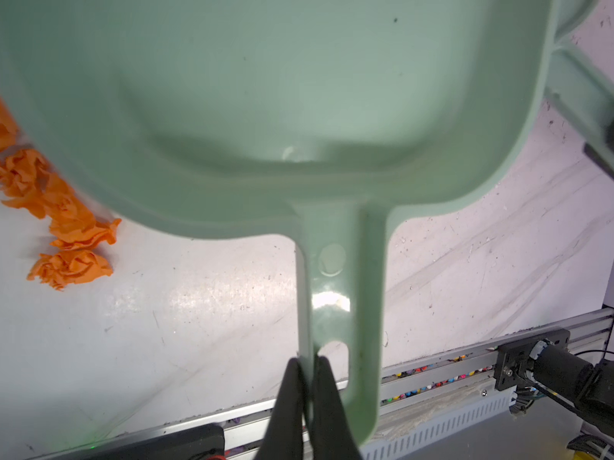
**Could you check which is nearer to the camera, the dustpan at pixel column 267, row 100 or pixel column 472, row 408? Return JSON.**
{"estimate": "dustpan at pixel column 267, row 100"}

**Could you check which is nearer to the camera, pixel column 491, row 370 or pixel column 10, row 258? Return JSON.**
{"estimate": "pixel column 10, row 258"}

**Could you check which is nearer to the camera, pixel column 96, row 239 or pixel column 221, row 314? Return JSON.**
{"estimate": "pixel column 96, row 239"}

